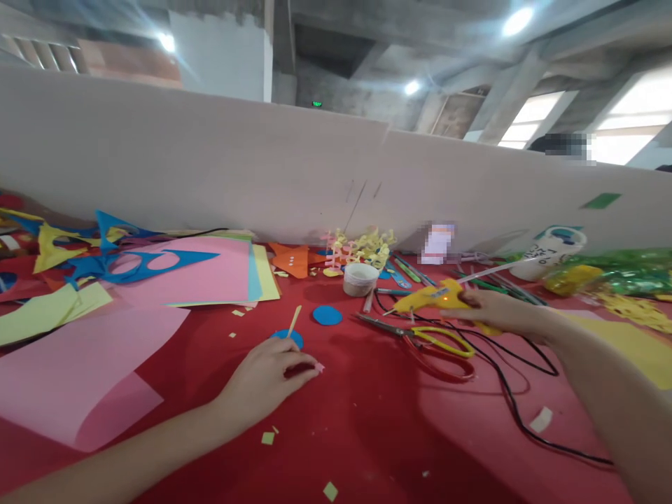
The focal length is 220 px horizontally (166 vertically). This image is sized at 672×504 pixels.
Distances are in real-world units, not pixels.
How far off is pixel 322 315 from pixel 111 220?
0.49 metres

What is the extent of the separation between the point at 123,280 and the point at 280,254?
0.31 metres

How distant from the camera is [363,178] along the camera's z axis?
493mm

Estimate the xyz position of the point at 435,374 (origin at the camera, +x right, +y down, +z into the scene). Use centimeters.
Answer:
(14.2, 23.2, 32.5)

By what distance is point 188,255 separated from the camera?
0.43 m

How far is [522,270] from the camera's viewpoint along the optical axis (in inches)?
27.10

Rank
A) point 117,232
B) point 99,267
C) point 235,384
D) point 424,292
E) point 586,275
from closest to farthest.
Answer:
point 235,384
point 424,292
point 99,267
point 117,232
point 586,275

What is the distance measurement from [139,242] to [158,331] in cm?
32.0

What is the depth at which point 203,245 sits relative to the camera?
0.48m

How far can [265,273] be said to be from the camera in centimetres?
48.0

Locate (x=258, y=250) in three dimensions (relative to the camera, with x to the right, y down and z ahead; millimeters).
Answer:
(-194, -6, 537)

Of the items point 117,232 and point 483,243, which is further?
point 483,243

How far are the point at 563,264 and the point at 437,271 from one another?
0.33 meters

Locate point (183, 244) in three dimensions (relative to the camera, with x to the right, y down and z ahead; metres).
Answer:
(-0.336, -0.023, 0.465)

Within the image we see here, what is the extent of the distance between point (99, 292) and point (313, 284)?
1.175ft

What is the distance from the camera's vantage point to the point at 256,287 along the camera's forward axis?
0.43 metres

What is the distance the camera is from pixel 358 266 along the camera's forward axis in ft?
1.55

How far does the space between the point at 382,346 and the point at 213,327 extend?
0.893 ft

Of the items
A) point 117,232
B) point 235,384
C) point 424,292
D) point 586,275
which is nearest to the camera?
point 235,384

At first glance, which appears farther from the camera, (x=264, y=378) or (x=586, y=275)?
(x=586, y=275)

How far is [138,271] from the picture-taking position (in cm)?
37.9

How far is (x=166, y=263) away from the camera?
405 millimetres

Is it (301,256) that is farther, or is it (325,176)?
(301,256)
